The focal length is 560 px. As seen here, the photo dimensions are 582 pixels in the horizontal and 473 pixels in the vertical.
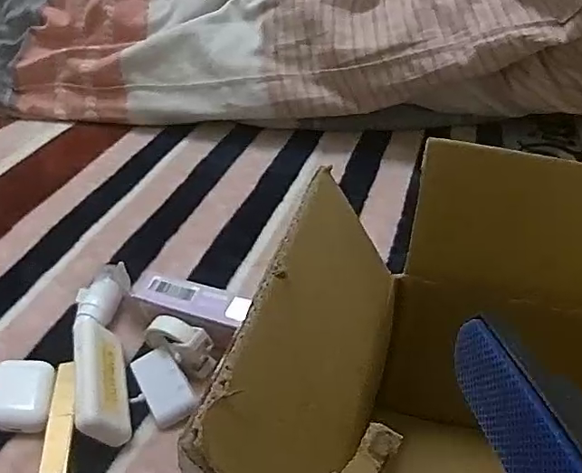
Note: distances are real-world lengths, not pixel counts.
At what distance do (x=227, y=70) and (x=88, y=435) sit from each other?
1.340 ft

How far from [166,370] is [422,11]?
1.357 feet

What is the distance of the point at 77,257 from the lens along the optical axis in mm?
432

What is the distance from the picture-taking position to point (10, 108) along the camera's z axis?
24.25 inches

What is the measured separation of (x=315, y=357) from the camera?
0.643 ft

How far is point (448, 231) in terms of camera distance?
0.261m

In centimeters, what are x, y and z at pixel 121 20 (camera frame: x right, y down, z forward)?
(-19.7, -25.2, 59.8)

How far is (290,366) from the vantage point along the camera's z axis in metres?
0.180

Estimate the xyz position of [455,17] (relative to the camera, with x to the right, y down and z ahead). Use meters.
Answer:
(0.168, -0.209, 0.505)

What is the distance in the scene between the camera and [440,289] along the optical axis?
272 millimetres

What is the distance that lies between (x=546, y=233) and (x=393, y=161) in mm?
333

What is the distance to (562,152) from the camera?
0.582m

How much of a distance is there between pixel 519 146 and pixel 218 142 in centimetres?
34.4

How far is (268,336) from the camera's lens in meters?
0.172

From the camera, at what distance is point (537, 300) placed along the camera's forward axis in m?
0.262

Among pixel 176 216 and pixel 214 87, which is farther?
pixel 214 87

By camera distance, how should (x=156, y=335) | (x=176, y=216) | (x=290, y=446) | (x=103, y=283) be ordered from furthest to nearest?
1. (x=176, y=216)
2. (x=103, y=283)
3. (x=156, y=335)
4. (x=290, y=446)

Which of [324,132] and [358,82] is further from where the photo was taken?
[324,132]

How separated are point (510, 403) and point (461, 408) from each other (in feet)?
0.785

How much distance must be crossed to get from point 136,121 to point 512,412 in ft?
1.907

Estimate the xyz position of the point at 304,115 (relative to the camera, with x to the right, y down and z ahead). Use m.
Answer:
(0.015, -0.126, 0.575)

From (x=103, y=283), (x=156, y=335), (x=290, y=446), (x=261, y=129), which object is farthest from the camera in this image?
(x=261, y=129)

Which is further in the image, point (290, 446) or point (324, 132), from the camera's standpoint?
point (324, 132)
